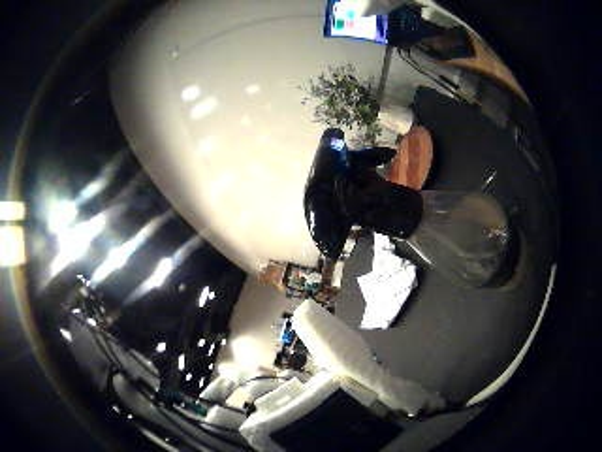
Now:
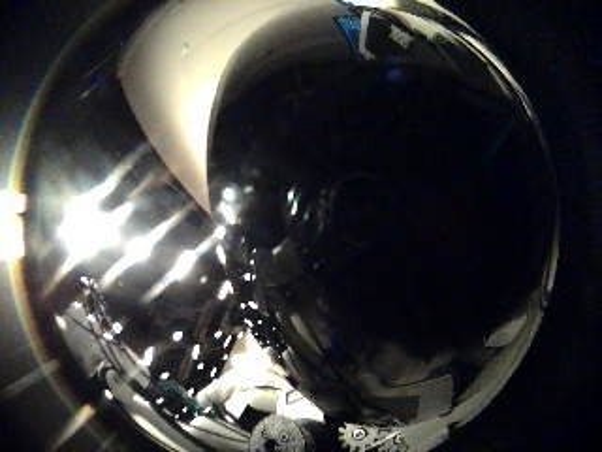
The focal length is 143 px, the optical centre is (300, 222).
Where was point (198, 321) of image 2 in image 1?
[180, 330]
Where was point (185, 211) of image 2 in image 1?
[163, 215]
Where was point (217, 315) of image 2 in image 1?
[198, 323]
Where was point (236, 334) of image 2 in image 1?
[219, 341]
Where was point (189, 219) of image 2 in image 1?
[166, 223]
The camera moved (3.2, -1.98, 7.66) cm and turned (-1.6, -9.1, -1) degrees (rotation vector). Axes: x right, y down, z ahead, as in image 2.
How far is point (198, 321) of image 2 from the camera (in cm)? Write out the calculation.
Same point in image 1: (180, 330)
Lens distortion: too large to triangulate
Estimated depth ~ 296.8 cm
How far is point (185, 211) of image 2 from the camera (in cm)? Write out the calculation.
Same point in image 1: (163, 215)
Lens distortion: too large to triangulate
Estimated depth ~ 258.5 cm
